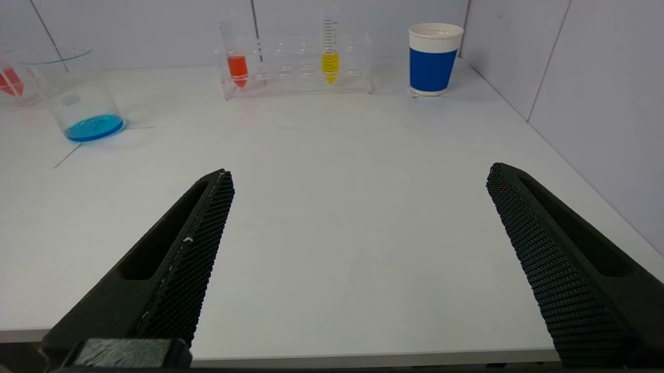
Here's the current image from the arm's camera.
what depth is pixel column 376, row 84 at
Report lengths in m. 0.561 meters
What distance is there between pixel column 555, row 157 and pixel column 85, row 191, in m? 0.518 meters
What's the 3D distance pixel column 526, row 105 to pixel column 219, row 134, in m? 0.410 meters
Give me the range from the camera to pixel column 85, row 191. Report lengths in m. 0.359 meters
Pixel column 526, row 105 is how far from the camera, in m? 0.446 meters
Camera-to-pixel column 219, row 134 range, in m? 0.448 meters
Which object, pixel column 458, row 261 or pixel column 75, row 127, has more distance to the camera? Pixel column 75, row 127
